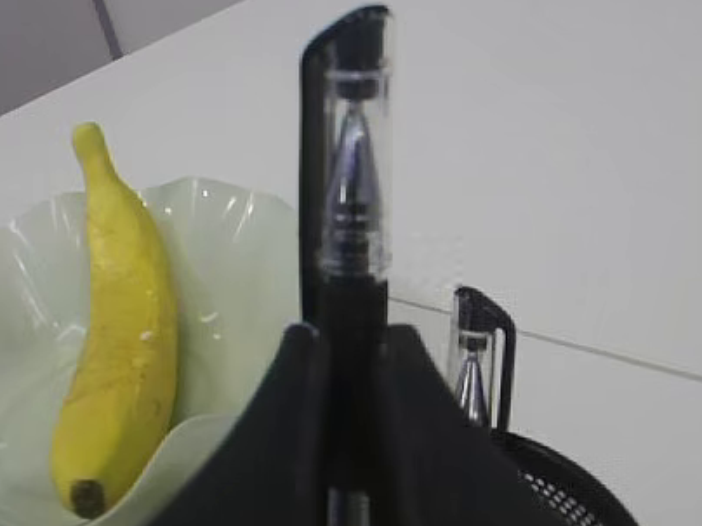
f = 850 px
Prompt: Pick the farther one: the spot at x=178, y=342 or the capped pen at pixel x=346, y=207.
Response: spot at x=178, y=342

Prompt: Am I right that the spot at x=640, y=169 is closer to the camera than the spot at x=92, y=96, or not? (Y/N)
Response: Y

Prompt: I want to know how far the spot at x=508, y=285 is from the camera. [centimetres] Just the number.
Response: 40.7

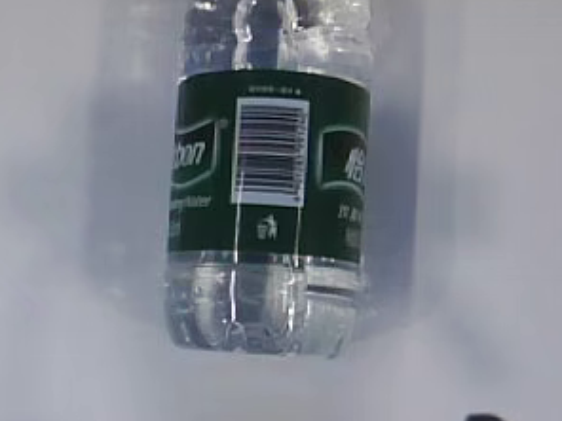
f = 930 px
Prompt: Pick the farther one: the spot at x=331, y=118 or the spot at x=551, y=16.
Response: spot at x=551, y=16

Prompt: Am I right that the spot at x=90, y=165 is closer to the camera than the spot at x=181, y=224, or not? (Y/N)
Response: N

Prompt: I want to know how far the spot at x=12, y=12 is from the camera. [centimetres] Just the number.
Response: 34.5

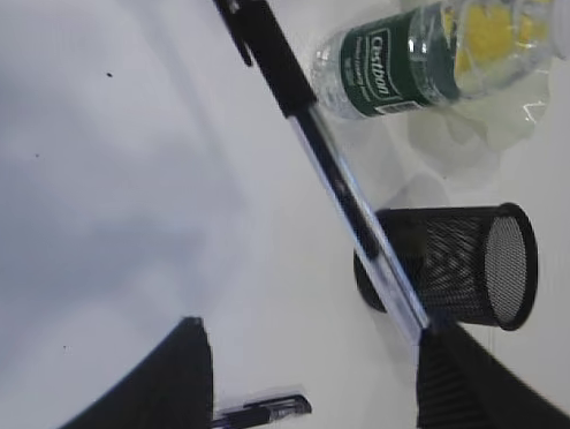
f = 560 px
Prompt: Pick the farther one: the spot at x=164, y=291 or the spot at x=10, y=307.
Response: spot at x=164, y=291

Prompt: Am I right that the spot at x=446, y=149 is closer to the camera than the bottle at pixel x=409, y=55, or not? (Y/N)
Response: N

Prompt: I want to know how far the spot at x=316, y=298 is from the camera. [centimetres] Just the number.
Response: 39.0

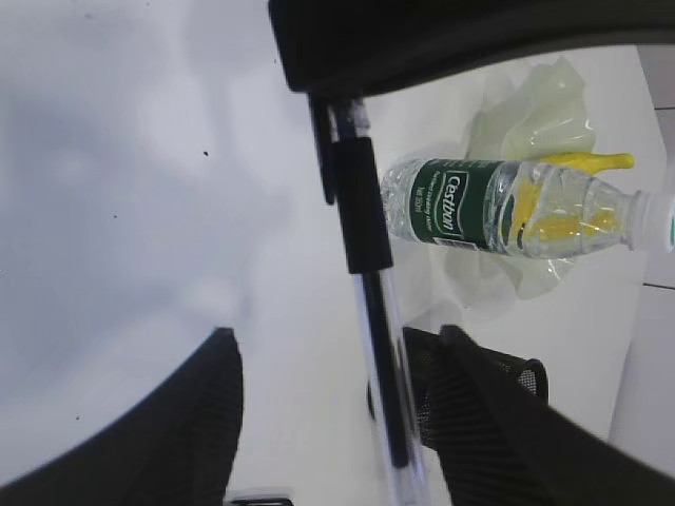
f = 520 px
Prompt: Pick the farther one: the spot at x=214, y=433 or the spot at x=597, y=157.
Response: spot at x=597, y=157

Prompt: Am I right that the spot at x=204, y=272 is closer to the camera than the spot at x=79, y=255, or not? (Y/N)
Response: N

Prompt: I want to know how far the spot at x=169, y=424 is from the camera. [centimetres] Just the number.
Response: 7.8

